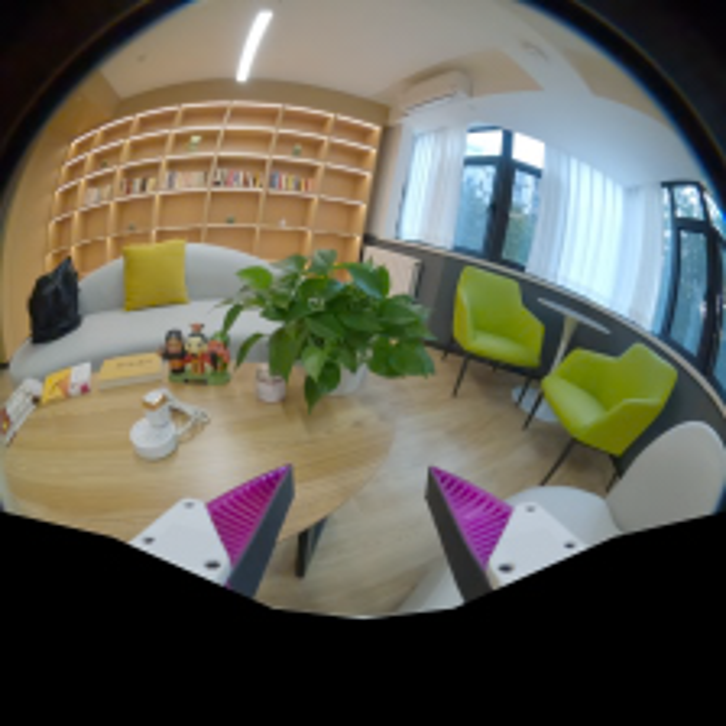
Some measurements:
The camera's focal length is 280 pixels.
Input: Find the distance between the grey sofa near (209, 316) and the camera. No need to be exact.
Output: From the viewpoint of this photo, the grey sofa near (209, 316) is 1.16 m away.
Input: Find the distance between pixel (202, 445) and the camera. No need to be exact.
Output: From the viewpoint of this photo, pixel (202, 445) is 0.45 m away.
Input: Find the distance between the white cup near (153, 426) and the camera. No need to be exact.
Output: From the viewpoint of this photo, the white cup near (153, 426) is 0.41 m away.
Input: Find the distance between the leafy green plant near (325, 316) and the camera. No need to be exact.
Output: From the viewpoint of this photo, the leafy green plant near (325, 316) is 0.49 m away.
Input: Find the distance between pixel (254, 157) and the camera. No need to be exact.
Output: From the viewpoint of this photo, pixel (254, 157) is 2.09 m away.
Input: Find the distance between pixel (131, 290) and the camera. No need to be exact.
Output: From the viewpoint of this photo, pixel (131, 290) is 1.06 m away.
